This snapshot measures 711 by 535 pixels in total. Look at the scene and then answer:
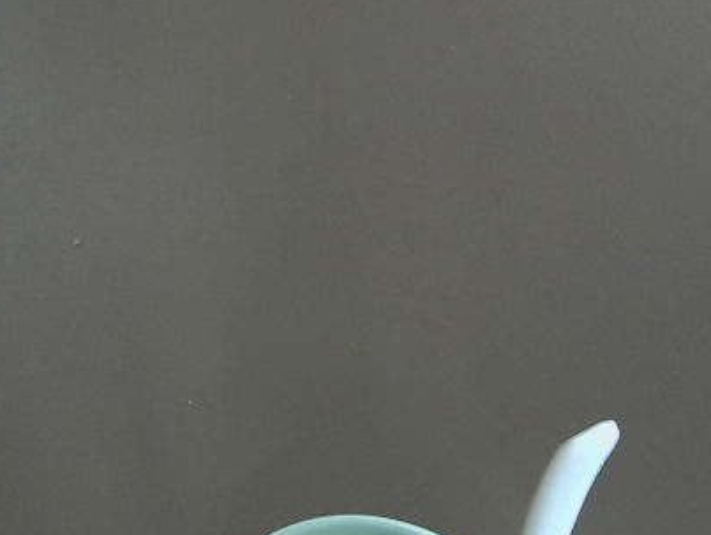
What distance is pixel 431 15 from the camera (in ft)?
1.054

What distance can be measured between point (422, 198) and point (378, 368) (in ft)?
0.215

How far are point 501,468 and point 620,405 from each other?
0.046m

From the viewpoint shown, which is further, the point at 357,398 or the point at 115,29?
the point at 115,29

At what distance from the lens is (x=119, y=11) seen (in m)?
0.394

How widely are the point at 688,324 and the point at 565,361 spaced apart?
0.042 meters

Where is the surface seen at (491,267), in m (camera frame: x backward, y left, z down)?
(-0.290, -0.049, 0.000)

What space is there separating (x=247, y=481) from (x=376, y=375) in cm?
6.6

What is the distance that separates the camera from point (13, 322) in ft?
1.258

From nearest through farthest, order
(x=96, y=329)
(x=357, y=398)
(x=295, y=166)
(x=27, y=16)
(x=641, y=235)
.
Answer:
(x=641, y=235) → (x=357, y=398) → (x=295, y=166) → (x=96, y=329) → (x=27, y=16)

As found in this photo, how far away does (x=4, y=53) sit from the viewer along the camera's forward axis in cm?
42.1

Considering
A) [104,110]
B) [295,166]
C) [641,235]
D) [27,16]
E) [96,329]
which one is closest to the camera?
[641,235]

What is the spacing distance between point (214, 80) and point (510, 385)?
0.610 feet

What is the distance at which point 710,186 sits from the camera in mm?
262

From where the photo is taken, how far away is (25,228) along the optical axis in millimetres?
391

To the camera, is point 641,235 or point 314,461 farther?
point 314,461

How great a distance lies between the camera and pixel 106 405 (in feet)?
1.151

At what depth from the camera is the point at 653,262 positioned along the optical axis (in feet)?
0.870

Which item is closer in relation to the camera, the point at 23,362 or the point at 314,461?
the point at 314,461

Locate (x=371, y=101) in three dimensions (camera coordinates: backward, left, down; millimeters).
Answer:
(-325, -7, -65)

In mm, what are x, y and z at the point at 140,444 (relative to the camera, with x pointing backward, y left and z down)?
(-340, 87, 72)

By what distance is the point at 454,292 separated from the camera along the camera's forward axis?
29.4 cm

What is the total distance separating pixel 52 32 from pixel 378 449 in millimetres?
262
